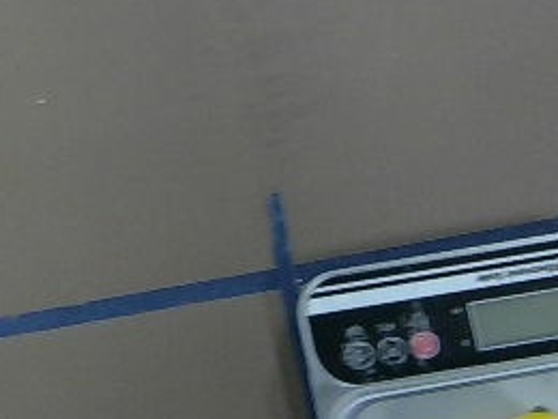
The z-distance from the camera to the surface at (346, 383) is 18.1 in.
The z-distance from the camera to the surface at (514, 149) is 19.7 in.
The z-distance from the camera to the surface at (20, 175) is 18.9 in.
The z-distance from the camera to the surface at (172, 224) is 19.0 in.
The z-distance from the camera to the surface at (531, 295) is 18.5 in.
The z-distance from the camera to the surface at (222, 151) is 19.2 in.
